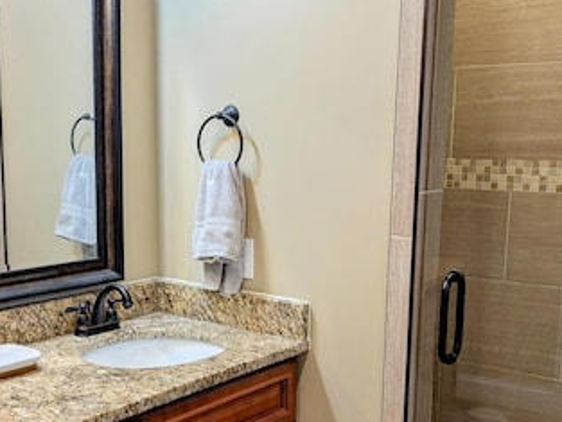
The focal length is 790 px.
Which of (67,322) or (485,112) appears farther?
(485,112)

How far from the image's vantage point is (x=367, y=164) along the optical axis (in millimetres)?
2131

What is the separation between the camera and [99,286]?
2.36 m

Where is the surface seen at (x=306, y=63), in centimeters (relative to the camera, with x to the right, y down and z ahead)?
(6, -39, 221)

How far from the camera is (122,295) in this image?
233cm

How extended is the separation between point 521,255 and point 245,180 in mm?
1142

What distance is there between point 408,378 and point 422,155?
0.58 meters

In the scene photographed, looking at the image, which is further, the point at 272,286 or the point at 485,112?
the point at 485,112

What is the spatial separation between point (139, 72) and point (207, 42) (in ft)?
0.80

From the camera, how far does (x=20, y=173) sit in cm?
217

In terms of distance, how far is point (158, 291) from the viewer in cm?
255

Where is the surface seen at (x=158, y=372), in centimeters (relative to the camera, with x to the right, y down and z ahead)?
(-30, 40, 190)

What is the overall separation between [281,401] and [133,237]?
70 cm

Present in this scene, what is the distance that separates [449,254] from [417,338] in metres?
0.75

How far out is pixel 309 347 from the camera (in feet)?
7.44

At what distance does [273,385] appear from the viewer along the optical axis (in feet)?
7.17

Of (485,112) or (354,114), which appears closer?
(354,114)

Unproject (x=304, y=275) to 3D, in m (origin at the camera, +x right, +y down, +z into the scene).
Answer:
(0.06, 0.18, 2.26)

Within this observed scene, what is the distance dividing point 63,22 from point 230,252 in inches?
31.8

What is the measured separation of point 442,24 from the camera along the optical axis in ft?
6.86

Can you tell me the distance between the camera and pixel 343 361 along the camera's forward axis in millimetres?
2212
